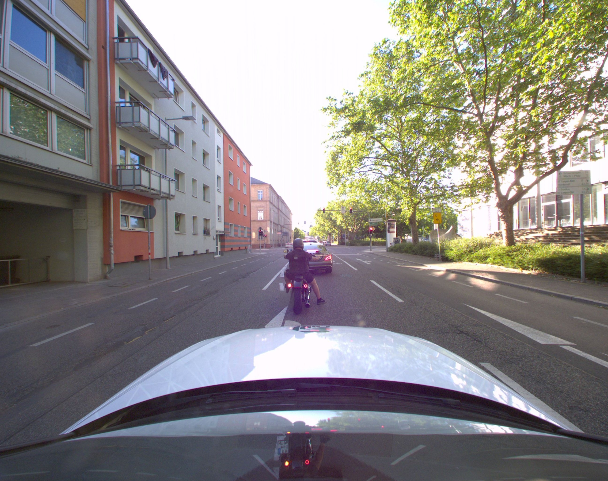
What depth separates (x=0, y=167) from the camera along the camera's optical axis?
6066 millimetres

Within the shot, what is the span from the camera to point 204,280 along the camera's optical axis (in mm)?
9716

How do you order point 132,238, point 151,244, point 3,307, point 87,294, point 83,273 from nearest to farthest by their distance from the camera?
point 3,307, point 87,294, point 83,273, point 132,238, point 151,244

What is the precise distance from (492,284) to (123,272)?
15157mm

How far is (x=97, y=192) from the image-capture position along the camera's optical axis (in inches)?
355

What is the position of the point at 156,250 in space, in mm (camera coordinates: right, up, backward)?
(-8338, -590, -12513)

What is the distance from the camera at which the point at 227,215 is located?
2313cm

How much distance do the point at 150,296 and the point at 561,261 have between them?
546 inches

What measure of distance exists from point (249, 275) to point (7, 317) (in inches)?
269

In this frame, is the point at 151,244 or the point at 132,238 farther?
the point at 151,244

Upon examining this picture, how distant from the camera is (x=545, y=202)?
2123cm

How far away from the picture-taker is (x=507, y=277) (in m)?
8.43

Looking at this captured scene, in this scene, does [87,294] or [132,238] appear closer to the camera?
[87,294]

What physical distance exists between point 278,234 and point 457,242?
162 feet

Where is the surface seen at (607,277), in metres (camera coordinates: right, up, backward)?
(9.00, -1.14, -6.84)

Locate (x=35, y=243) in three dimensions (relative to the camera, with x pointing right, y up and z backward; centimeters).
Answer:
(-1092, -16, -910)

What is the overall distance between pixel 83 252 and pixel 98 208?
1800mm

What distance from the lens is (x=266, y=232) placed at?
160ft

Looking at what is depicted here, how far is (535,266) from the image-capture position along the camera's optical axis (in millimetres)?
9008

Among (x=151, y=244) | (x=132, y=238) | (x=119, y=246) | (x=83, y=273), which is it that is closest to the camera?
(x=83, y=273)

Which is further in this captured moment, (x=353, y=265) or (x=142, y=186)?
(x=353, y=265)

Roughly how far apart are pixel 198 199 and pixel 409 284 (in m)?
15.7

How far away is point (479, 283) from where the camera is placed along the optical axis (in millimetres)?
8008
